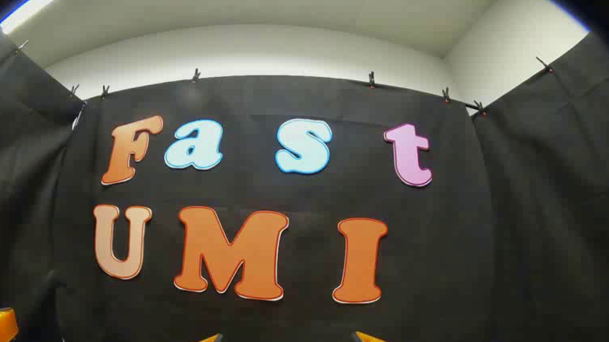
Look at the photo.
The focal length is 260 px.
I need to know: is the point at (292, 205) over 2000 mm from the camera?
nope
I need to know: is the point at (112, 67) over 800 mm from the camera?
yep
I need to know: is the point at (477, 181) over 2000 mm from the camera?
nope
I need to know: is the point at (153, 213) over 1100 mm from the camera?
nope
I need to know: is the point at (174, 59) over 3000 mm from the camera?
nope
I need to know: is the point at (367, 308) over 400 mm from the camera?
yep
